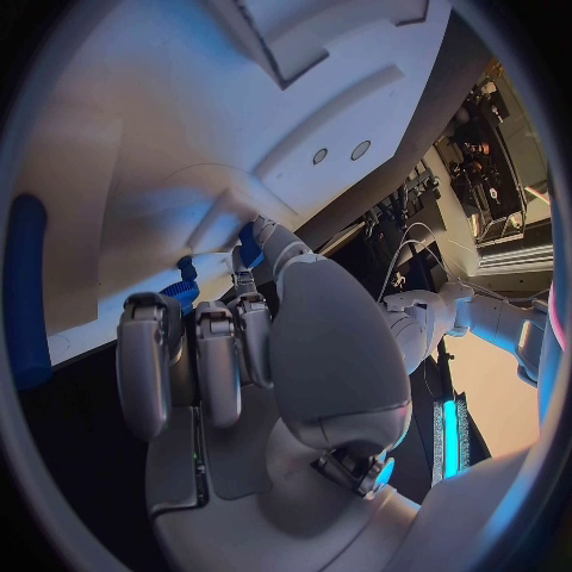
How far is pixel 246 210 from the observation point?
11.4 centimetres

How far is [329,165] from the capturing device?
0.118 meters

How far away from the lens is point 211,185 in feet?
0.261

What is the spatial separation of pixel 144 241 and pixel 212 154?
0.059 m

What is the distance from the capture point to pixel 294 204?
0.490 feet

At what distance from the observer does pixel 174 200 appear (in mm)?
70

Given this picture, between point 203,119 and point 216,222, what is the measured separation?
60mm

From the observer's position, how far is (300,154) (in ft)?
0.292

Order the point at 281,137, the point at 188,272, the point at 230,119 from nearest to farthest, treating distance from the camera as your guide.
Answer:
the point at 230,119
the point at 281,137
the point at 188,272

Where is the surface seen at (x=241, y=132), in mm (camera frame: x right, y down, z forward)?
(-19, -58, 62)

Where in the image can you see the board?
[155,132]

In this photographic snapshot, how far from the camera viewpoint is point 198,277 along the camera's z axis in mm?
175

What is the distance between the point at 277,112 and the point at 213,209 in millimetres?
61

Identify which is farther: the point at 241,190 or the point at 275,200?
the point at 275,200

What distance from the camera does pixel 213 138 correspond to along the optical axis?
0.187ft

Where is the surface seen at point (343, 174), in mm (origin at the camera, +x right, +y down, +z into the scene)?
(66, -93, 147)

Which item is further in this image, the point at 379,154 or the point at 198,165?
the point at 379,154

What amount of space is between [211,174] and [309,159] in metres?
0.065
